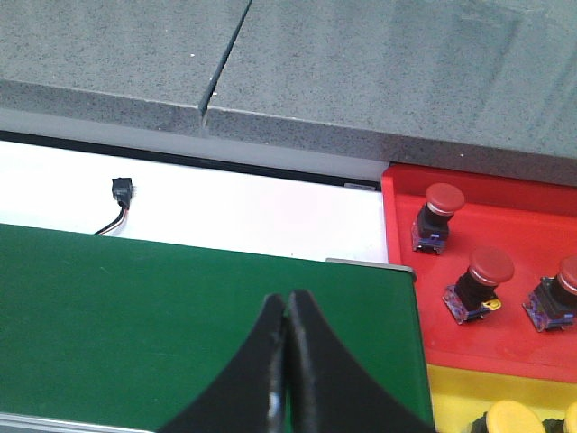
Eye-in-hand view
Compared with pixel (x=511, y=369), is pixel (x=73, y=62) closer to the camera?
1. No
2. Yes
1
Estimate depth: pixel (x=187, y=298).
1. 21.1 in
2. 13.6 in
2
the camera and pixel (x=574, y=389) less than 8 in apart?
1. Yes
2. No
2
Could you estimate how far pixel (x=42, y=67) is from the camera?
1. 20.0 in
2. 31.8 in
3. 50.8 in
1
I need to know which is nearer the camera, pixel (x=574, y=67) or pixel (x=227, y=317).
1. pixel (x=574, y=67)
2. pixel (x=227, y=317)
2
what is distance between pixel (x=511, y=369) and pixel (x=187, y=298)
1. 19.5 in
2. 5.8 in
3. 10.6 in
3
